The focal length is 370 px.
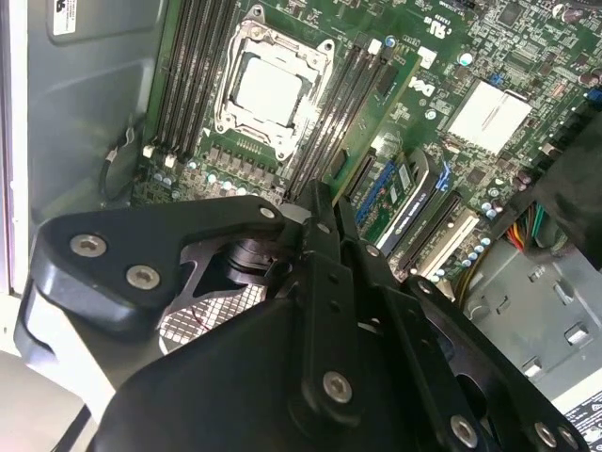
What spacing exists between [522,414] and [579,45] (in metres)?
0.271

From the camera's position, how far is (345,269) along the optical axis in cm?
10.3

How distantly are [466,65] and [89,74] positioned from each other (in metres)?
0.249

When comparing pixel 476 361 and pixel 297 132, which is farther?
pixel 297 132

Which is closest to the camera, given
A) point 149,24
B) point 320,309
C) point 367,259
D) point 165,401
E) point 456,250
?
point 165,401

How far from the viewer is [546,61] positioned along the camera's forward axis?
0.843 ft

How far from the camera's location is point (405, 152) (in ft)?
0.998

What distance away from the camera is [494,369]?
0.096 meters

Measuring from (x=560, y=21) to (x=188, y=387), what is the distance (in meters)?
0.309

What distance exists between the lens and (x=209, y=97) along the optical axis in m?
0.301

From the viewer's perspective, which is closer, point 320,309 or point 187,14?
point 320,309

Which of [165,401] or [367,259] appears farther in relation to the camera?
[367,259]

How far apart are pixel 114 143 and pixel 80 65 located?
9.3 centimetres

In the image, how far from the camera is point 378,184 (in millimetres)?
311

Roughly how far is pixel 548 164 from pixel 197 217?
29.3 cm

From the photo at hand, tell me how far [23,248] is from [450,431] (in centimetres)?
23.7

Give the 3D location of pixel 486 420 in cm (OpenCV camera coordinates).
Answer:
(4.6, 4.9, 9.1)

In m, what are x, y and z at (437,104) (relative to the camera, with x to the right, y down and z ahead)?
(0.105, -0.090, 0.282)

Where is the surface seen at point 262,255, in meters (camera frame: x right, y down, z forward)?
(-0.011, 0.010, 0.116)

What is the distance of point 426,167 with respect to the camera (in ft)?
0.808

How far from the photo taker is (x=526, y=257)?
0.294 m

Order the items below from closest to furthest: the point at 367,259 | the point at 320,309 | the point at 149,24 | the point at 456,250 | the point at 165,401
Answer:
the point at 165,401 → the point at 320,309 → the point at 367,259 → the point at 149,24 → the point at 456,250

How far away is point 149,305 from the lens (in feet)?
0.229
